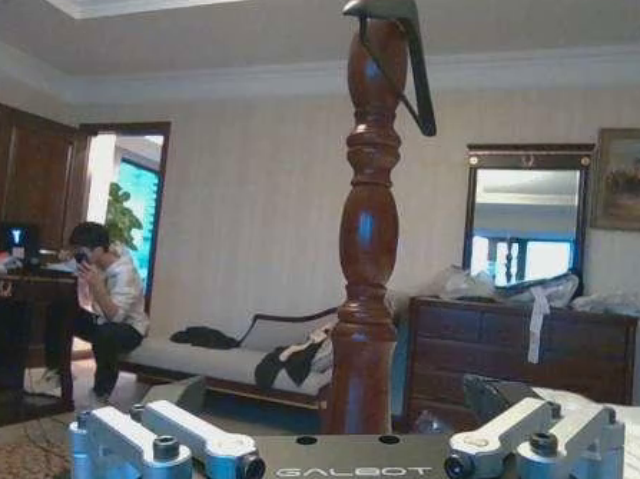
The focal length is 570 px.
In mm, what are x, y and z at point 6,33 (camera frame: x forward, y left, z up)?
(4084, 2294, 1508)

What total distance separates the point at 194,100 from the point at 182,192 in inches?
29.28

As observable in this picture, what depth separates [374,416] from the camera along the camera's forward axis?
2.407 ft

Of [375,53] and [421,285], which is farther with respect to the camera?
[421,285]

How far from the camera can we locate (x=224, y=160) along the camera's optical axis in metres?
4.349

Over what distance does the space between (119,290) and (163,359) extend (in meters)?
0.511

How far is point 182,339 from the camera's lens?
4039 millimetres

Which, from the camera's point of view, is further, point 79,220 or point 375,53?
point 79,220

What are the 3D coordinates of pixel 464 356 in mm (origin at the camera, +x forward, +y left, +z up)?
(3131, -801, -654)

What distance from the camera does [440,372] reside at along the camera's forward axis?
3167 mm

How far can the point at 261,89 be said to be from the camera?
4.314m

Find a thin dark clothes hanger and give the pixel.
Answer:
(410, 65)

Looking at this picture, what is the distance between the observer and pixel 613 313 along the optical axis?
290.1 centimetres

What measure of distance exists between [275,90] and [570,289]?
249.7 centimetres

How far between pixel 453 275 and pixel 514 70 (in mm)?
1452

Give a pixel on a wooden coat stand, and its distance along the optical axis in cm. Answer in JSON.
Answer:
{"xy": [367, 263], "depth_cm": 73.6}

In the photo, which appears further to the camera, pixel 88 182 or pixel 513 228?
pixel 88 182

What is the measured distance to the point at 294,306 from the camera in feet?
13.164

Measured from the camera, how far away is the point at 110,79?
4.822m
